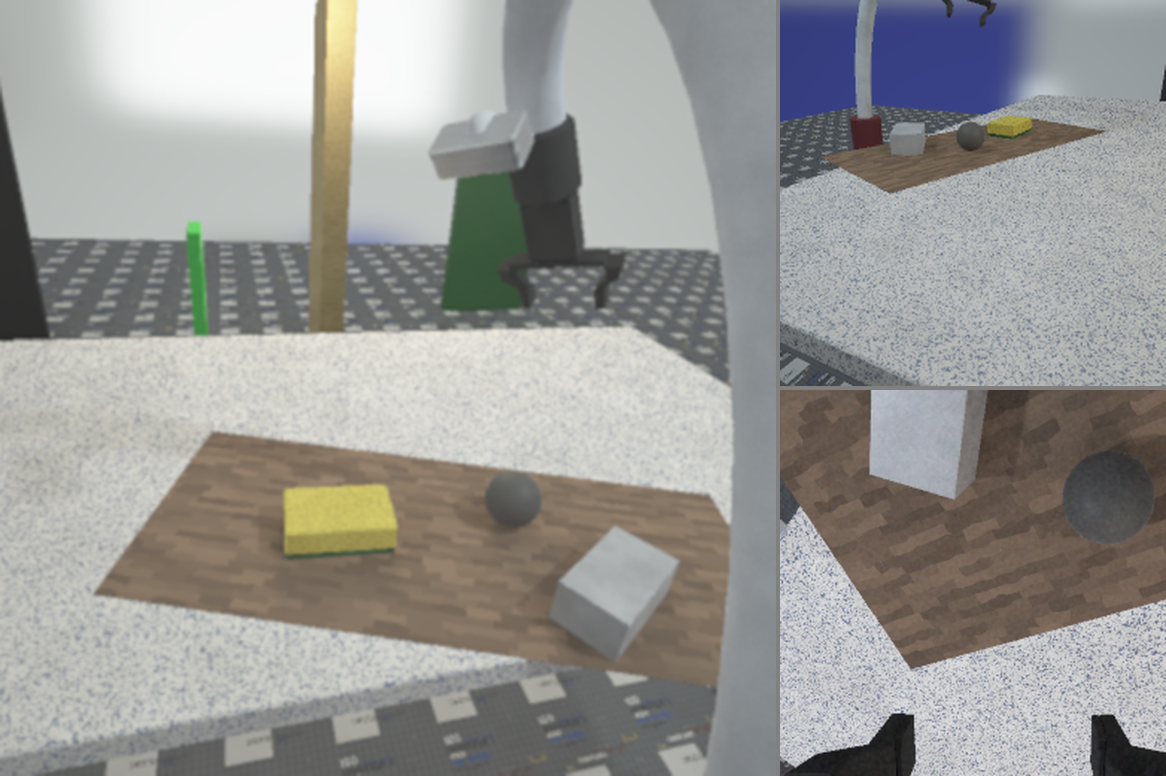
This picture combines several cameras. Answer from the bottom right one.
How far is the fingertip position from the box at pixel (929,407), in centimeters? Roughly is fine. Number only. 25
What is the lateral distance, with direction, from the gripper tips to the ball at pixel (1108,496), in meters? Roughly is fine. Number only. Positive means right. +0.06
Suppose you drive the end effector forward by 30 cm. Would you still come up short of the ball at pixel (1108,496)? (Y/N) N
